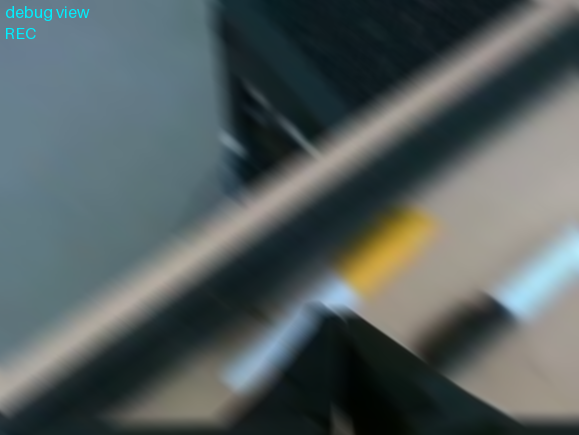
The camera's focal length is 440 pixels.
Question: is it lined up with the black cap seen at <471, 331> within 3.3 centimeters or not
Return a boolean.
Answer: False

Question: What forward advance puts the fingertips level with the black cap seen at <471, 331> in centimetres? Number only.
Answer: 4.0

